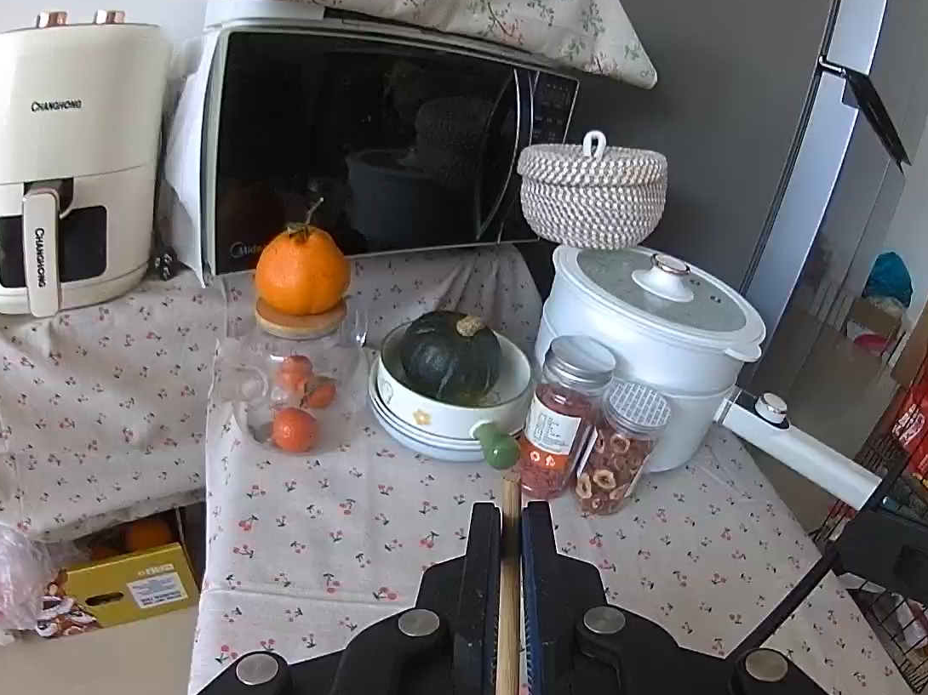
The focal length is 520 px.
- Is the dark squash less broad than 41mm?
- no
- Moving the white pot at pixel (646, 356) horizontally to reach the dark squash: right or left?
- left
